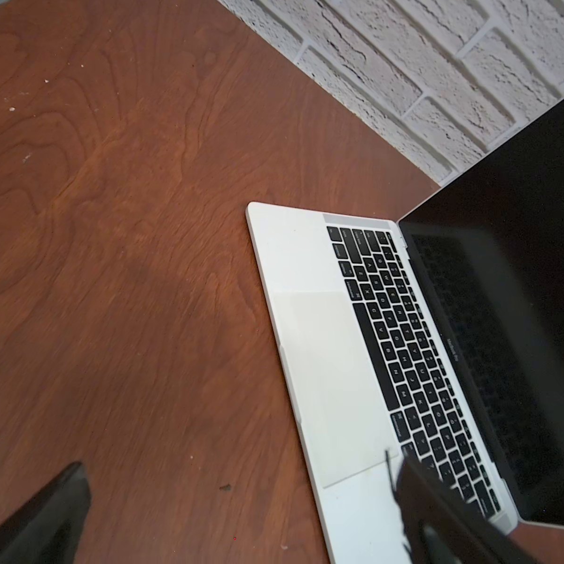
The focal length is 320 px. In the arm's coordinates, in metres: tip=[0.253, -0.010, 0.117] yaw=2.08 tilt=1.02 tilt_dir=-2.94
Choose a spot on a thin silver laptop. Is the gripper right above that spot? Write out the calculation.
Thin silver laptop: pixel (319, 341)
Going straight down, the gripper lands at: (163, 465)
Error right in the image ≈ 0.113 m
Error up in the image ≈ 0.081 m
Image right, in the arm's axes = (cos(yaw), sin(yaw)) = (cos(2.08), sin(2.08)) = (-0.487, 0.873)
Image up, in the arm's axes = (-sin(yaw), cos(yaw)) = (-0.873, -0.487)
Move = error right × image right + error up × image up = 0.113 × (-0.487, 0.873) + 0.081 × (-0.873, -0.487) = (-0.126, 0.059) m
Target = tip + move = (0.253, -0.010) + (-0.126, 0.059) = (0.127, 0.049) m
Distance to move = √((-0.126)² + 0.059²) = 0.139 m
Lined up (within 0.02 m)? 0.139 ≥ 0.02, so no
